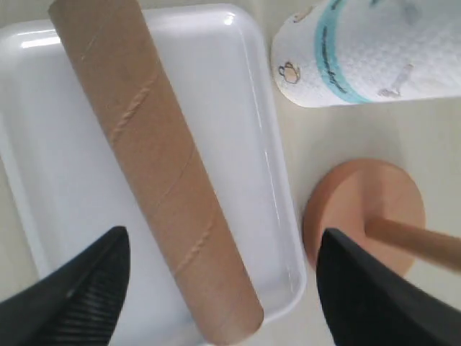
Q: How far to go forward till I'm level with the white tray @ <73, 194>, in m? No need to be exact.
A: Something like 0.12m.
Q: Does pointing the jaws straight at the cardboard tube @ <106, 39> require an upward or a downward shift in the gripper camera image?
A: That's a move up.
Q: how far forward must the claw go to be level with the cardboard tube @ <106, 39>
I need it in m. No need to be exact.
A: It's 0.11m.
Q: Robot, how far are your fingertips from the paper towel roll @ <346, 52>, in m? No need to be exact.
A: Roughly 0.16m.
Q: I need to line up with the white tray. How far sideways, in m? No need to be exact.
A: From here, 0.11m left.
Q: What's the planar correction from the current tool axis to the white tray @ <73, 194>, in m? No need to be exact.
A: Move the gripper 0.11m left and 0.04m down.
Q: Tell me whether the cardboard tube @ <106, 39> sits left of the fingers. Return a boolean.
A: true
